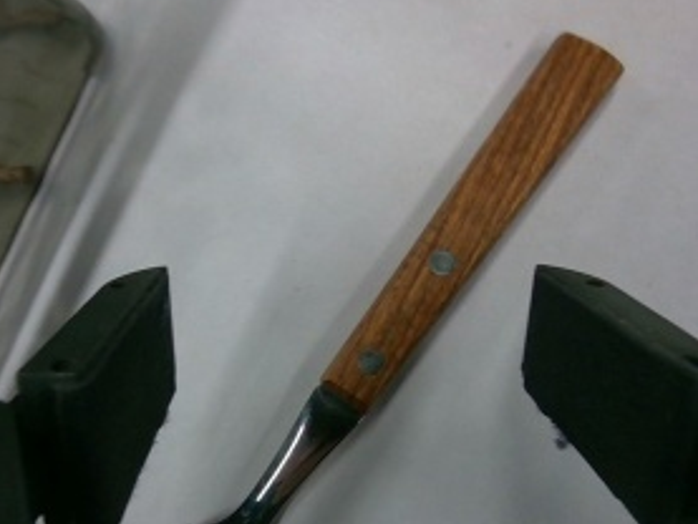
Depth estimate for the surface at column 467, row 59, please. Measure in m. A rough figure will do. approximately 0.14 m
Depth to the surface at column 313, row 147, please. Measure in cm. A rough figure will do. approximately 14 cm
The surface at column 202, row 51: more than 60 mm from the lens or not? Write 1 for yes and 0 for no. 1
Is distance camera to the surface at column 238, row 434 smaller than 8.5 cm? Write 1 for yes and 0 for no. 0
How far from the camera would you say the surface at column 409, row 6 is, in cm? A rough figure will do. approximately 14 cm
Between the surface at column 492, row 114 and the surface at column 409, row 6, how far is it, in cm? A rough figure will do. approximately 3 cm
